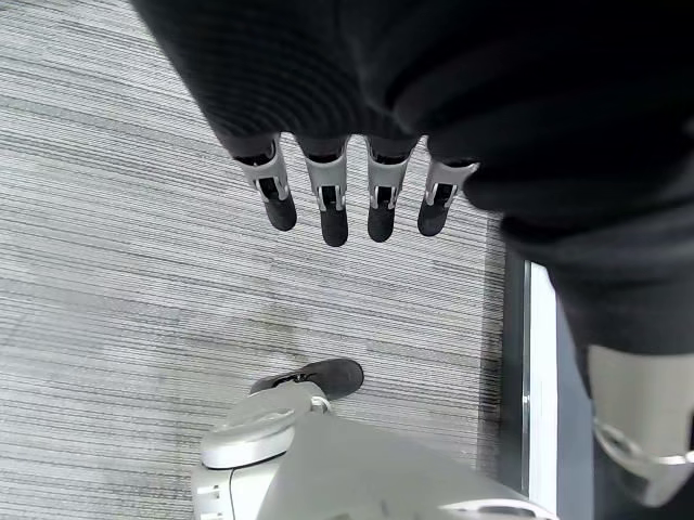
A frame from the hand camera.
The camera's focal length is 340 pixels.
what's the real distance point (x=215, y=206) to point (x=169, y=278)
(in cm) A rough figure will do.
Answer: 13
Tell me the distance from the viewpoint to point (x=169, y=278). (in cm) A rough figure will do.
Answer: 49
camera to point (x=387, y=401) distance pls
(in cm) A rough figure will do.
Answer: 53
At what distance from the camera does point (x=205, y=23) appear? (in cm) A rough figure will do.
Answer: 6
